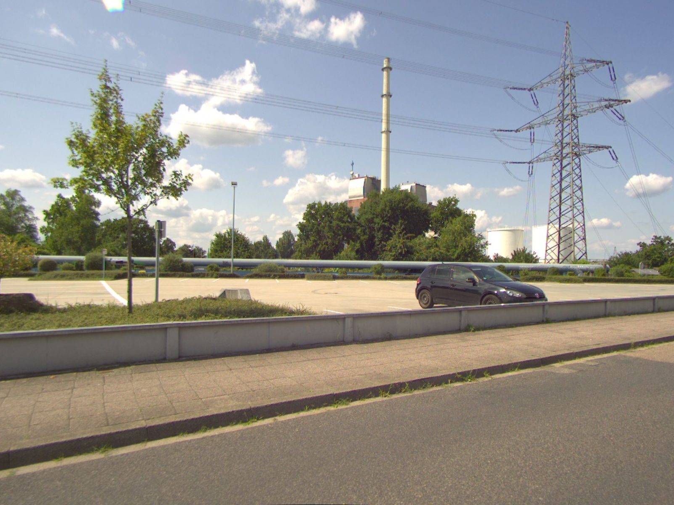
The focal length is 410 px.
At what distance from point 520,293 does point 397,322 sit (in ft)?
15.0

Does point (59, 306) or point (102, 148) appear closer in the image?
point (59, 306)

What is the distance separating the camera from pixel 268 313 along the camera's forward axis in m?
6.64

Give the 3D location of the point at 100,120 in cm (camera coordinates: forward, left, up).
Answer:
(624, 364, 194)

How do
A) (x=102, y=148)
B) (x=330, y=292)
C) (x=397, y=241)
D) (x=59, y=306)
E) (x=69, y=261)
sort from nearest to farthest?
(x=59, y=306)
(x=102, y=148)
(x=330, y=292)
(x=69, y=261)
(x=397, y=241)

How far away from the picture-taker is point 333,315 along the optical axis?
7.25 m

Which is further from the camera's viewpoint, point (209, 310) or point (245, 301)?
point (245, 301)

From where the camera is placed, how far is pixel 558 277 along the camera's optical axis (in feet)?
122

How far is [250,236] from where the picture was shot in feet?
241

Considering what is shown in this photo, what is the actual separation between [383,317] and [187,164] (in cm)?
460

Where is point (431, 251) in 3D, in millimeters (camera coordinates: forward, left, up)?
(54698, -12341, 178)

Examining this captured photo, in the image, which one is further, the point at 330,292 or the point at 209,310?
the point at 330,292

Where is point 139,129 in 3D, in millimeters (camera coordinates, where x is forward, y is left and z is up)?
(6787, 3296, 1967)

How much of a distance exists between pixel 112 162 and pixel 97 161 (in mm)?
467

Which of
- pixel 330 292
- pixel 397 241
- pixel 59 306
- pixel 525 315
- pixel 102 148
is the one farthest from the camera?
pixel 397 241

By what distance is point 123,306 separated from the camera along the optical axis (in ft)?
17.9

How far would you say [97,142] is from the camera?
22.8 feet

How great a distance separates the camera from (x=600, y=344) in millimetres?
7723

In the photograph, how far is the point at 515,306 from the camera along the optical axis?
33.3ft

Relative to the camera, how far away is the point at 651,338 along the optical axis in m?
8.39

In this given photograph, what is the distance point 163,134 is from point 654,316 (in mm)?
12350

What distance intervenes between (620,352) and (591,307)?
217 inches

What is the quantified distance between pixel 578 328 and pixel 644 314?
171 inches
